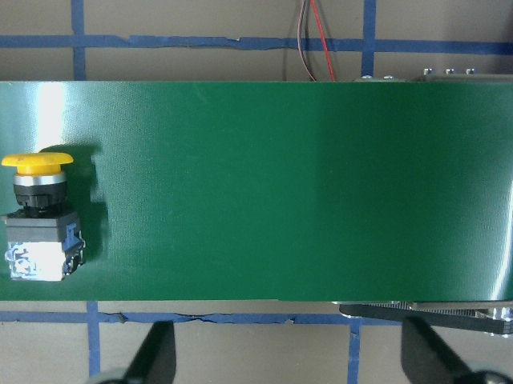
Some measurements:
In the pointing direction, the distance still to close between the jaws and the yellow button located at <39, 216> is 7.5 centimeters.
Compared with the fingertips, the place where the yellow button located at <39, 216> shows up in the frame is higher.
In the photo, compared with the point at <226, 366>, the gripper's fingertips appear higher.
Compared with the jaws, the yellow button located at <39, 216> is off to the left.
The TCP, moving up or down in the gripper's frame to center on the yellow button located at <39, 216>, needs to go 3.4 centimeters up.
